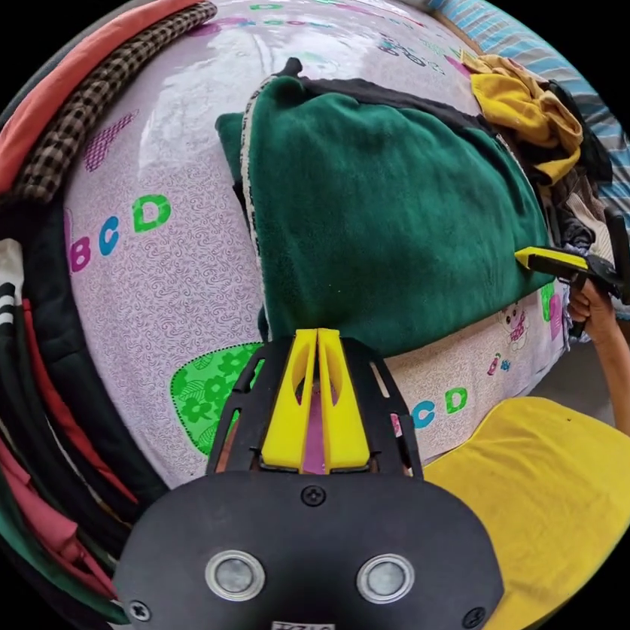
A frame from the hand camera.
Q: Based on this photo, what's the distance between pixel <467, 368> and pixel <366, 214>?
a. 42.3 centimeters
b. 68.4 centimeters
c. 26.1 centimeters
A: c.
Q: Based on this photo, what's the distance between pixel <141, 434> and pixel <163, 457>?
a. 4.1 centimeters
b. 6.5 centimeters
c. 1.7 centimeters
d. 2.6 centimeters
A: a.
Q: Based on this photo, what's the distance between pixel <130, 399> and pixel <171, 329>?
a. 22.5 centimeters
b. 11.0 centimeters
A: b.
Q: What depth would a depth sensor at the camera report for pixel <467, 368>?
a. 12.9 centimeters
b. 26.5 centimeters
A: b.
